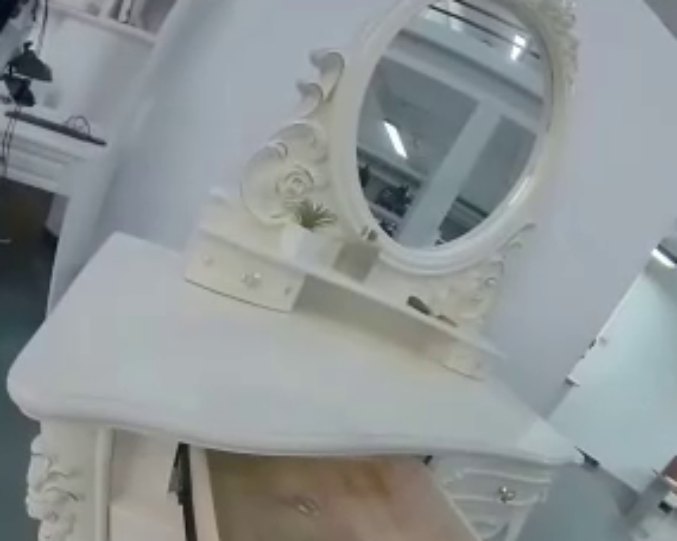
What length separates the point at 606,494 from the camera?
8.305 ft

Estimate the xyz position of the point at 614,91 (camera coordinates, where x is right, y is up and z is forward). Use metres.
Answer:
(0.783, 0.619, 0.918)

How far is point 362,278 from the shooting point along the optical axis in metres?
0.697

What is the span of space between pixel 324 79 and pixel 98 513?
0.678 m

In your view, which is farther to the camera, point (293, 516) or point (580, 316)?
point (580, 316)

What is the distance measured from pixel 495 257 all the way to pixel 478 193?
0.532 ft

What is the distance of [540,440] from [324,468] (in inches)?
18.94

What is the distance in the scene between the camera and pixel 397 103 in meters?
0.729

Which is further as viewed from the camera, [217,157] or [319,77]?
[217,157]

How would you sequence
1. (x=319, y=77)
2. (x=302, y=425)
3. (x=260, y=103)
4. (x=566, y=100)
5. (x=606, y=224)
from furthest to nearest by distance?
(x=260, y=103) → (x=606, y=224) → (x=566, y=100) → (x=319, y=77) → (x=302, y=425)

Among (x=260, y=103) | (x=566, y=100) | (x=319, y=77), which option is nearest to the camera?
(x=319, y=77)

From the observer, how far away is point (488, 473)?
19.30 inches

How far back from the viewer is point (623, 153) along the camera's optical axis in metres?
0.926

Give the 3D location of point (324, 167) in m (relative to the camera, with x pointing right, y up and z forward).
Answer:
(-0.027, 0.184, 0.673)

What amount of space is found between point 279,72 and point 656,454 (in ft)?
15.390

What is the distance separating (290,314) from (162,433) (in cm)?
37.2

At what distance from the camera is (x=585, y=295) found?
970mm

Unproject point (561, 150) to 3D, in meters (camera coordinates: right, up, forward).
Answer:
(0.529, 0.334, 0.815)

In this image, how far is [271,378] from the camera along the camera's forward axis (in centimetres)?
40.4

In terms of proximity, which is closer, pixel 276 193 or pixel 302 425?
pixel 302 425

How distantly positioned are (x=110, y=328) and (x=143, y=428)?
5.21 inches

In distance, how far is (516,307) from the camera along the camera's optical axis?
0.960 metres

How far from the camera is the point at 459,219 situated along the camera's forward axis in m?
0.856
